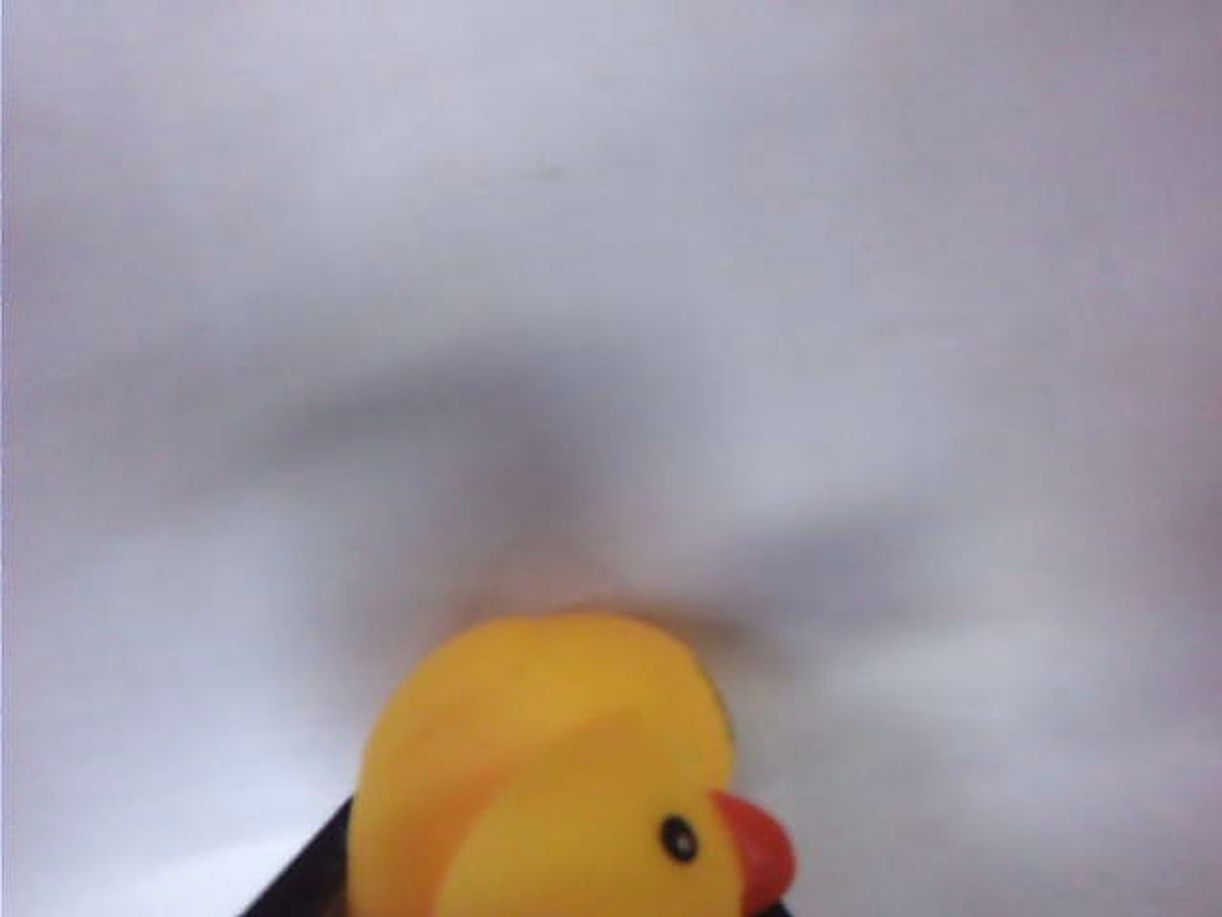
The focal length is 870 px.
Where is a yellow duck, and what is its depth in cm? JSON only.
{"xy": [545, 772], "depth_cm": 7.5}
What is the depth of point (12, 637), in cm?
10.5
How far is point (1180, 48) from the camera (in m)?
0.093
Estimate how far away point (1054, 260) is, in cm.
9.8
